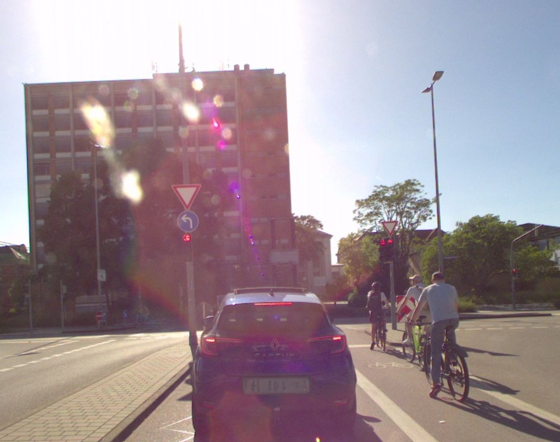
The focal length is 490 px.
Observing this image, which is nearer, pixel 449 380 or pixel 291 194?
pixel 449 380

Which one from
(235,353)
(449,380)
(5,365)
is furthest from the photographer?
(5,365)

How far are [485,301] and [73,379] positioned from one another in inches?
1689

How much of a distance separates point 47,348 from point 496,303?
1534 inches

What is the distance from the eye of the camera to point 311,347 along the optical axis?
16.0 ft

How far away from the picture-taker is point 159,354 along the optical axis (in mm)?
11149

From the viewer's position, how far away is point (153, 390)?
6.93 metres

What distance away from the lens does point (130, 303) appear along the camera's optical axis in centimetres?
6509

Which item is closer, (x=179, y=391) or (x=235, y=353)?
(x=235, y=353)

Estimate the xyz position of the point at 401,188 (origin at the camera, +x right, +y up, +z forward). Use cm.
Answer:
(1592, 401, 6669)

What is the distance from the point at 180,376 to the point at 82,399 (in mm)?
2074

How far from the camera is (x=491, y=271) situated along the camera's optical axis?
44853 mm

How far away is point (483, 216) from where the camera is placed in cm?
4606

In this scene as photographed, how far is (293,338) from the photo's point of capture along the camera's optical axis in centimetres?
483

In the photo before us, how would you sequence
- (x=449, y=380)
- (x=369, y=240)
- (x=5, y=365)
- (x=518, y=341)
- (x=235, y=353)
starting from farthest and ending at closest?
1. (x=369, y=240)
2. (x=518, y=341)
3. (x=5, y=365)
4. (x=449, y=380)
5. (x=235, y=353)

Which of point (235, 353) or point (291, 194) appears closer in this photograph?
point (235, 353)

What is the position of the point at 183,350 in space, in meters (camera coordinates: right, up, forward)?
(-2.47, -3.23, 11.89)

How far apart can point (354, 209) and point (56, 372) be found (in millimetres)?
62860

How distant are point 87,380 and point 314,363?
18.1ft

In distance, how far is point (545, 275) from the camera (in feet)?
154

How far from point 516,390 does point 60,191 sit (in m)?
52.0

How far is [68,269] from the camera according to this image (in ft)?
152

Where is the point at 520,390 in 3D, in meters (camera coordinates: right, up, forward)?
(3.58, -2.51, 7.14)
